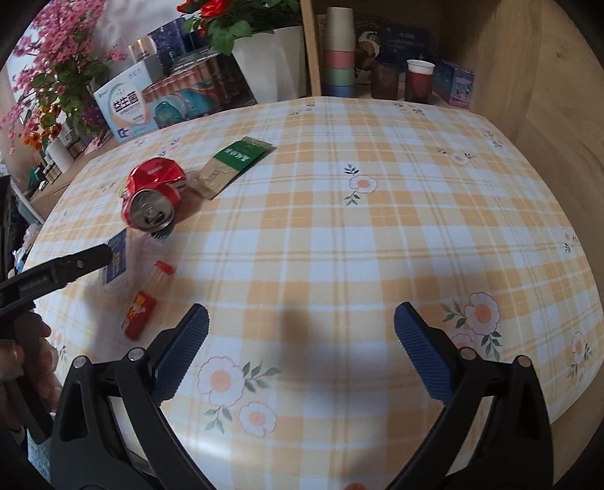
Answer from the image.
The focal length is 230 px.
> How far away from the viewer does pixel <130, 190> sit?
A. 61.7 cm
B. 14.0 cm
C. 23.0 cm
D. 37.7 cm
C
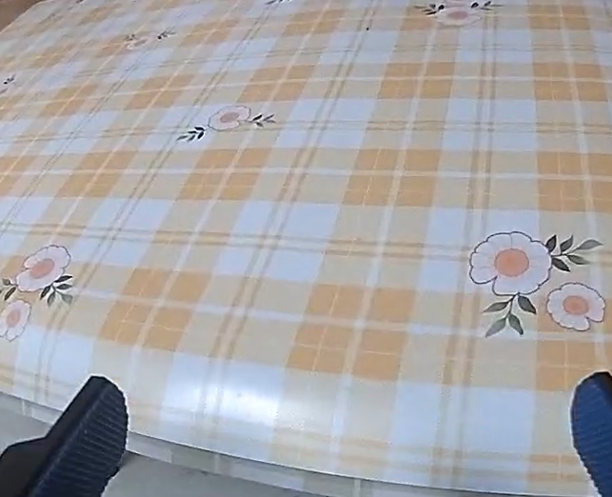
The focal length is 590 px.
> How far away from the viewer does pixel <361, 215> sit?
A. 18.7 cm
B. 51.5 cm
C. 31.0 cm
C
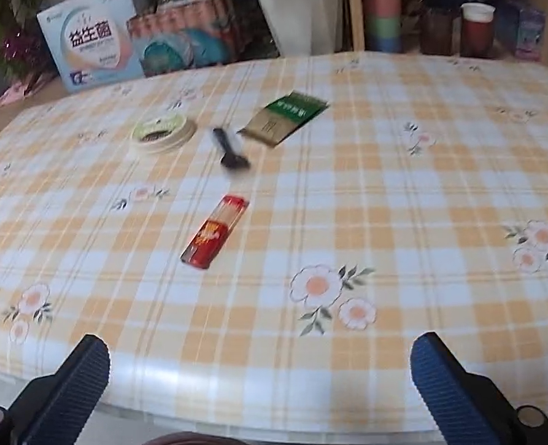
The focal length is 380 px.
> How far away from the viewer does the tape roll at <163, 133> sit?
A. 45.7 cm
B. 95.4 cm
A
